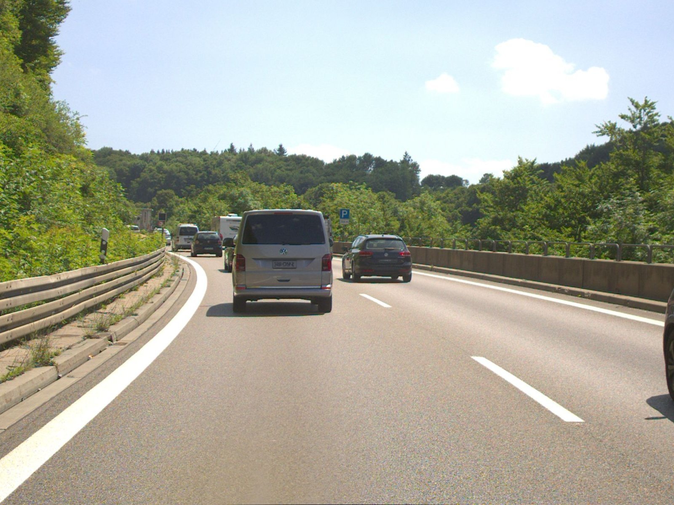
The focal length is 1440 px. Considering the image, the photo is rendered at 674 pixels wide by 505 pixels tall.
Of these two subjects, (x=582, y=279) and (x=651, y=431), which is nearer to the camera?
(x=651, y=431)

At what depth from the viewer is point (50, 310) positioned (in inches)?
706

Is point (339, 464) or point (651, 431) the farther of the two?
point (651, 431)

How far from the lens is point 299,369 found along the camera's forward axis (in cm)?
1579

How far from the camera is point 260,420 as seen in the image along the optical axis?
11.6 metres

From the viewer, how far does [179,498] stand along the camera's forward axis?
27.1 ft

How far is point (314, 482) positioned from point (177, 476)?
0.91 meters

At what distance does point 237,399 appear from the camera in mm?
13087

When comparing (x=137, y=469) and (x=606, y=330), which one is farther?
(x=606, y=330)

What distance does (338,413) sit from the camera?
12.1 meters

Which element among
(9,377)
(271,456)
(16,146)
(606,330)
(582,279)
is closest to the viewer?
(271,456)

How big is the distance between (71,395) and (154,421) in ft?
6.36

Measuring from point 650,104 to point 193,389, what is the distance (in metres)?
50.5

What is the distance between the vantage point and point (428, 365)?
644 inches

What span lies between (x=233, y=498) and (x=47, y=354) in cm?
706

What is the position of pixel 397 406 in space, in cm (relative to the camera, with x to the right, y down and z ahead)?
(53, 134, 1262)

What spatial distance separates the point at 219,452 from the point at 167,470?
0.95 meters

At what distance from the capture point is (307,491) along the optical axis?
27.8 feet

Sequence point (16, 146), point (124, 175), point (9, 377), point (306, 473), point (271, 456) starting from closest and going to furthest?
1. point (306, 473)
2. point (271, 456)
3. point (9, 377)
4. point (16, 146)
5. point (124, 175)

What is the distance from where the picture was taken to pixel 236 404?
1270cm

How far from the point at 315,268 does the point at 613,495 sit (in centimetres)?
1751

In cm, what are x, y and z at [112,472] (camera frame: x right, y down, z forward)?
(-140, 137, 902)

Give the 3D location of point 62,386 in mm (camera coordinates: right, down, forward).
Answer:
(-2687, 1304, 14127)
